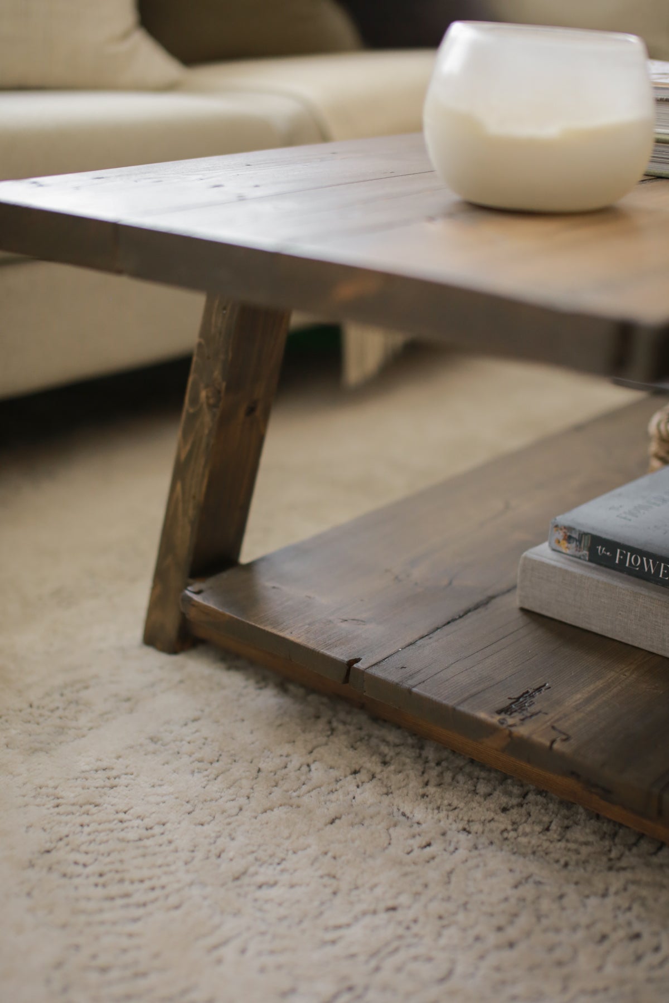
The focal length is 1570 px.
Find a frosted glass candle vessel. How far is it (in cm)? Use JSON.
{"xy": [539, 115], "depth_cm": 123.2}
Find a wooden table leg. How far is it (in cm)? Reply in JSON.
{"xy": [214, 456], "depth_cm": 153.0}
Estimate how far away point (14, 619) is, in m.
1.657
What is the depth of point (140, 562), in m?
1.808
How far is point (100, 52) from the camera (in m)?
2.210
